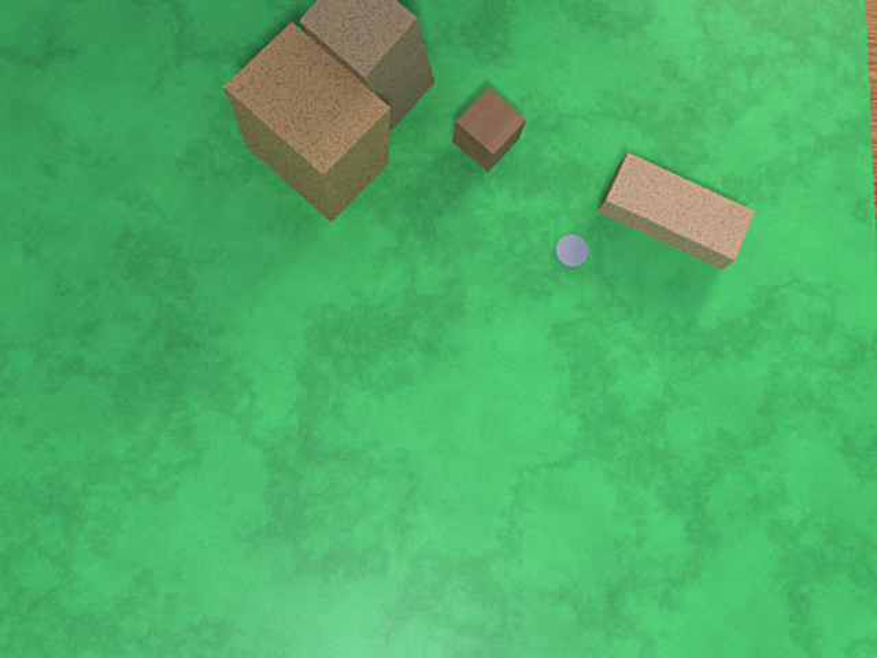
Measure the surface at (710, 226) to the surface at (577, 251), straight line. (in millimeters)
96
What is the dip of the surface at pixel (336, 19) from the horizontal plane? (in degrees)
12
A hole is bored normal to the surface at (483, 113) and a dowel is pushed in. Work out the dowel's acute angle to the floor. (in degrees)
90
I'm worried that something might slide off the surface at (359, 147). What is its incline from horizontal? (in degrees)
89
